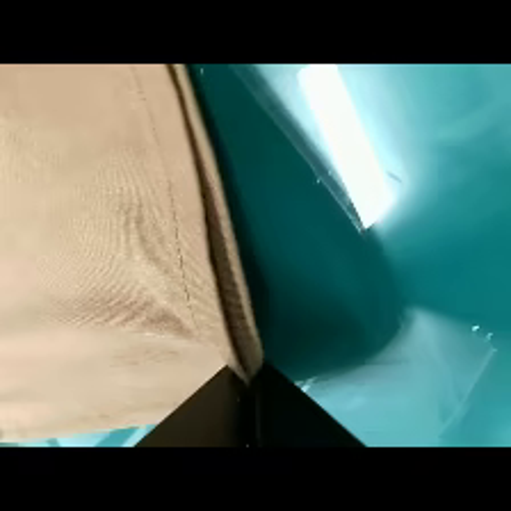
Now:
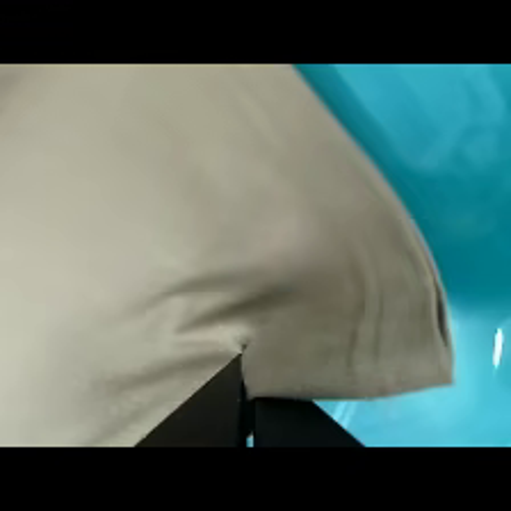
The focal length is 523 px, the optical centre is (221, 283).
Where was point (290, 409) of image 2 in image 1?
on the gripper
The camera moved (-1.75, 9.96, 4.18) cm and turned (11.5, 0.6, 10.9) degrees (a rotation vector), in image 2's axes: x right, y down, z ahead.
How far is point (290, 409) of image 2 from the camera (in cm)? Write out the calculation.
Same point in image 1: it moves with the camera, so can't triangulate
Estimated depth ≈ 14.4 cm
